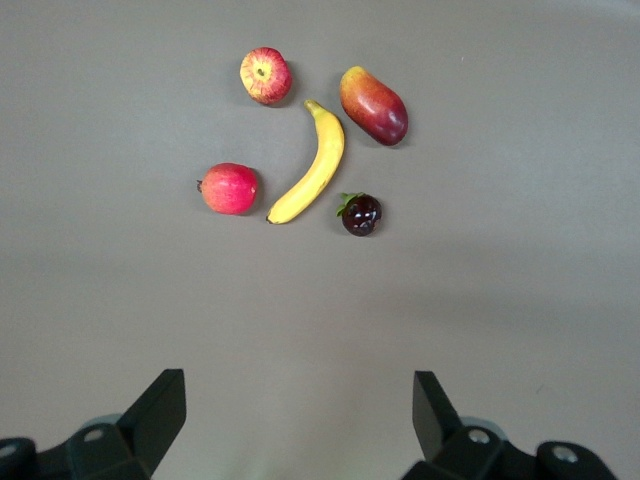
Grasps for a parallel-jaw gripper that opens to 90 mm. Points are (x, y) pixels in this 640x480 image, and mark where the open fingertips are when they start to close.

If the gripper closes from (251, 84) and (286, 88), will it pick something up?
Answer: No

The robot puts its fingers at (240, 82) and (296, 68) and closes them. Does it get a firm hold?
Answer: Yes

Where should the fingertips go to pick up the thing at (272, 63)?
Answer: [[244, 99], [292, 58]]

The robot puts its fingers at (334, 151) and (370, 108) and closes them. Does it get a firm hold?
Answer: No

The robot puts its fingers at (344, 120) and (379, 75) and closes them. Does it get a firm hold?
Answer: Yes

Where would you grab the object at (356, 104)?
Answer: [[353, 131], [394, 84]]

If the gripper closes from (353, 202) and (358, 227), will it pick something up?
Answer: No

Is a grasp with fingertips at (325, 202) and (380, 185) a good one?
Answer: No

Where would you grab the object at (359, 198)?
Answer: [[331, 222], [386, 204]]

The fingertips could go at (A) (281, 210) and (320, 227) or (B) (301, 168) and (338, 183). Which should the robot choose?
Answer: B

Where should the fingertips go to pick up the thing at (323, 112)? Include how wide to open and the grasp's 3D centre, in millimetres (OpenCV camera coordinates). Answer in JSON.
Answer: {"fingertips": [[303, 165], [340, 178]], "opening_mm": 59, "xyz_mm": [-1, -109, 586]}

